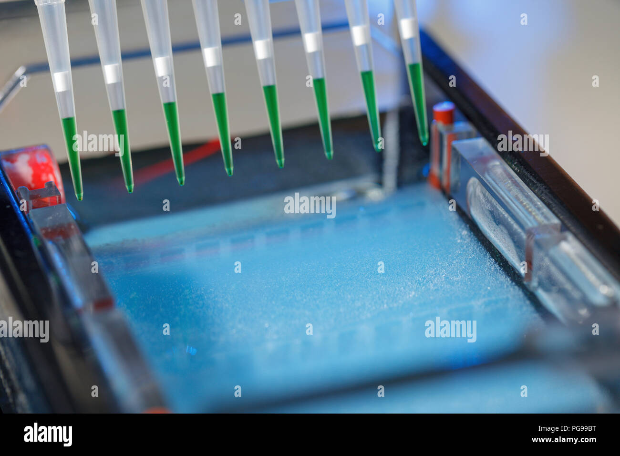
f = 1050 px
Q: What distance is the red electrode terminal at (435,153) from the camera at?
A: 22.3 centimeters
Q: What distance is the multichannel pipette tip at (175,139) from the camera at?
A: 19.8 centimeters
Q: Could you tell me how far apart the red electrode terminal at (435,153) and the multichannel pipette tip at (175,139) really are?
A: 5.8 centimeters
